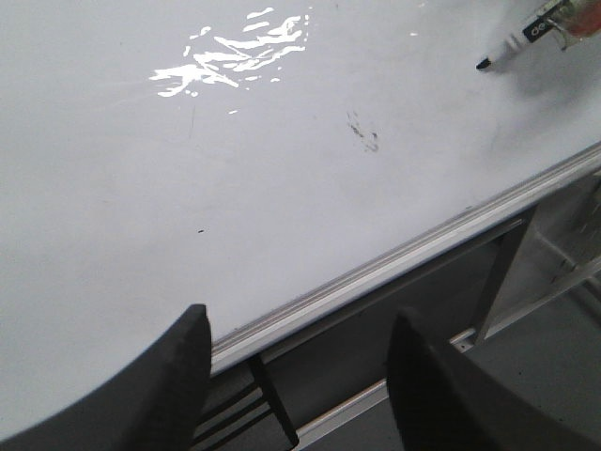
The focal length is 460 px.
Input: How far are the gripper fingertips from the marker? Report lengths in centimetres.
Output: 26.2 cm.
